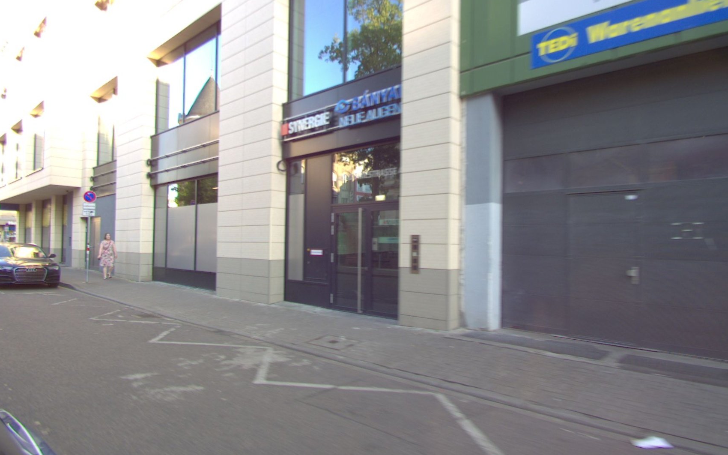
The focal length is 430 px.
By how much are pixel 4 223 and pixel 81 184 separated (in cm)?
3833

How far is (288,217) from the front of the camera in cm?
1084

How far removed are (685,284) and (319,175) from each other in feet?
23.7

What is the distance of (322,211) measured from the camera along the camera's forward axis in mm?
10084

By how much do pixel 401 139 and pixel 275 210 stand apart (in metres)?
4.24

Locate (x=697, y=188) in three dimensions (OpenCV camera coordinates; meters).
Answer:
(4.40, -0.50, 5.54)

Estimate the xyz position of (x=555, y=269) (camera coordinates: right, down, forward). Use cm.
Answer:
(306, 65, 676)

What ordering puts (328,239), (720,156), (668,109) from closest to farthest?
(720,156), (668,109), (328,239)

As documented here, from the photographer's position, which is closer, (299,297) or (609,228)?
(609,228)

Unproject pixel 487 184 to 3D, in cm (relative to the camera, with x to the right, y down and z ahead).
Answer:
(206, -70, 713)

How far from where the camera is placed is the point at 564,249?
6648 mm

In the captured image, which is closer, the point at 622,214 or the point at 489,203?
the point at 622,214

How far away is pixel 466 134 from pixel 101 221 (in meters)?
18.3

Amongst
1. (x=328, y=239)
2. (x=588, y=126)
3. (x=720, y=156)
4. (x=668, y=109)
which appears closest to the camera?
(x=720, y=156)

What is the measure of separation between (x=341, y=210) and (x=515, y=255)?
3975mm

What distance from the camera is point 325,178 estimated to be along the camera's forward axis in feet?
32.8

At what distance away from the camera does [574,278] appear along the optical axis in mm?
6556

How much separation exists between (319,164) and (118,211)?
1169cm

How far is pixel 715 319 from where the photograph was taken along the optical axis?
5363mm

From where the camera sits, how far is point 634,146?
6095 millimetres

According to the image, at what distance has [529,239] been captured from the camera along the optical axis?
704 cm

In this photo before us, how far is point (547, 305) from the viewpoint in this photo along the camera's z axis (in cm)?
683

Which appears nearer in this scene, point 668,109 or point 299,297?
point 668,109
